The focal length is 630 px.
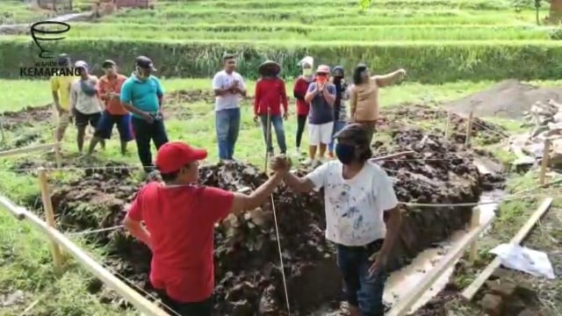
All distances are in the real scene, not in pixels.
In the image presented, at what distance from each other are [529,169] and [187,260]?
23.8 ft

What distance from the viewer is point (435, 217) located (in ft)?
23.2

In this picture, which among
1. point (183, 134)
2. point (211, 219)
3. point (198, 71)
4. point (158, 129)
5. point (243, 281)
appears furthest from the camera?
point (198, 71)

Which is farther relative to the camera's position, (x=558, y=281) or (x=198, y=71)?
(x=198, y=71)

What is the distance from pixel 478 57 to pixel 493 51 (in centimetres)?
52

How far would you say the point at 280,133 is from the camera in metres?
8.25

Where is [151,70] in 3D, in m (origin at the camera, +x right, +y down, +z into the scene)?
(-1.49, -1.00, 7.20)

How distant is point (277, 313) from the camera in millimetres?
5180

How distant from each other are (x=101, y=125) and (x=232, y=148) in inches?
78.8

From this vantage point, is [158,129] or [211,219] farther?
[158,129]

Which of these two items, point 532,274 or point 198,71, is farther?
point 198,71

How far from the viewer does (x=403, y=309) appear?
4043 millimetres

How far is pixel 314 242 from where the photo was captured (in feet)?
18.6

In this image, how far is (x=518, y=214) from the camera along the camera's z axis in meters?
6.96

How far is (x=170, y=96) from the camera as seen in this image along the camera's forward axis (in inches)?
646

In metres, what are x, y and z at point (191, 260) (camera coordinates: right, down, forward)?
(-0.47, 0.54, 3.29)

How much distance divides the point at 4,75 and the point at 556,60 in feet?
59.1

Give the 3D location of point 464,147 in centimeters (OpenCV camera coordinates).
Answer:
(290, -16, 991)

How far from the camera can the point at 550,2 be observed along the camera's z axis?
25.8 metres

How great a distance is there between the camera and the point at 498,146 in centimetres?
1100

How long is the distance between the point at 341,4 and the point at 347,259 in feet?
87.4

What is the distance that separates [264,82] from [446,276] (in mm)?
3441

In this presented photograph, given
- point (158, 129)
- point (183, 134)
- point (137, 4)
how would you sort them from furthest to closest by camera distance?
point (137, 4)
point (183, 134)
point (158, 129)
